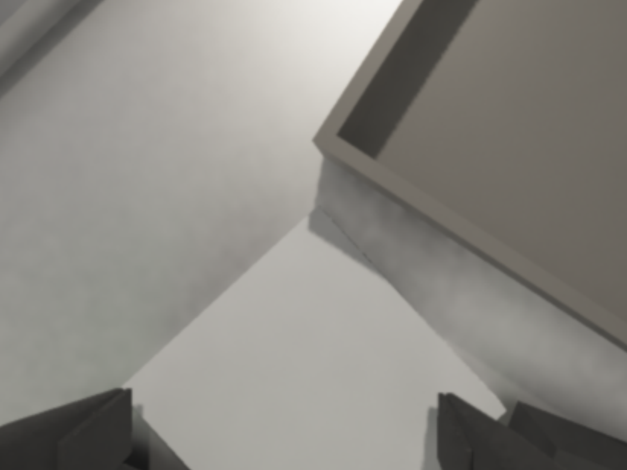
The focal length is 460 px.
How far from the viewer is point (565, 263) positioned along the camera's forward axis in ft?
0.441

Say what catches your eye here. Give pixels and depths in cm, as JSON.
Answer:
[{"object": "tile", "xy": [308, 396], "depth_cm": 14.0}]

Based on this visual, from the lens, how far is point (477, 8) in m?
0.132

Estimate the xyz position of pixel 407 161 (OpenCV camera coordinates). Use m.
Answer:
(0.029, -0.022, 0.137)

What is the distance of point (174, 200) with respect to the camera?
0.148 meters

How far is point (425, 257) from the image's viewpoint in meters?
0.142

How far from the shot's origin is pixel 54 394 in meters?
0.156

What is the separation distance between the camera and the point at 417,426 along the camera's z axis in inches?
5.41

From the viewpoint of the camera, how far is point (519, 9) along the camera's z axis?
0.131 m

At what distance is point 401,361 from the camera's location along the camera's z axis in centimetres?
13.7

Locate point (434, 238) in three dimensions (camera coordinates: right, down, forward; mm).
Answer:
(38, 1, 141)
